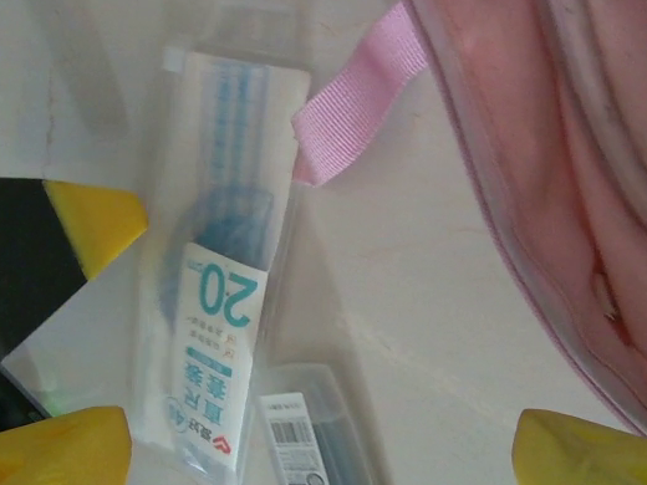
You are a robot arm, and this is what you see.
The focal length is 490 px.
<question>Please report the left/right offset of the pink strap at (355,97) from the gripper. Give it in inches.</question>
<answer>Right: 0.5 in</answer>
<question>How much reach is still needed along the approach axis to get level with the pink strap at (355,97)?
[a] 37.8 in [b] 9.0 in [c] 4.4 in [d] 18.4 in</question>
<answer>[c] 4.4 in</answer>
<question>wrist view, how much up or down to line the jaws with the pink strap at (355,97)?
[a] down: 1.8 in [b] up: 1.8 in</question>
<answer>[b] up: 1.8 in</answer>
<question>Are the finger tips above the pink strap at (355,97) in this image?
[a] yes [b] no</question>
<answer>[b] no</answer>
